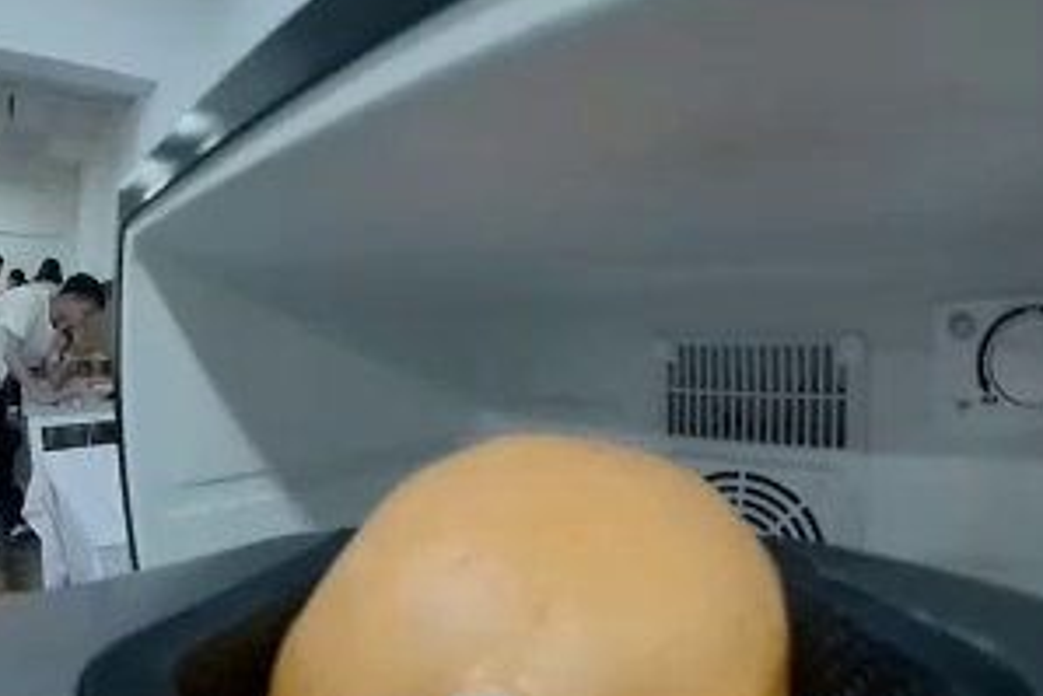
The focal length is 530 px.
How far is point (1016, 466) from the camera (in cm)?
16.5
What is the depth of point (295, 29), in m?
0.090
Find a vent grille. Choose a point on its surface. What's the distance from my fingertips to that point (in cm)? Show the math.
Where the fingertips would meet: pixel (511, 532), depth ≈ 10.7 cm
Vent grille: pixel (729, 389), depth ≈ 24.7 cm
Forward = object depth - fingertip depth = 24.7 - 10.7 = 14.0 cm
Right of the fingertips ≈ 9.7 cm
Down from the fingertips ≈ -0.2 cm
Distance = √(forward² + right² + down²) = √(14.0² + 9.7² + (-0.2)²) = 17.0 cm
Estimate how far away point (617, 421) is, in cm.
28.4
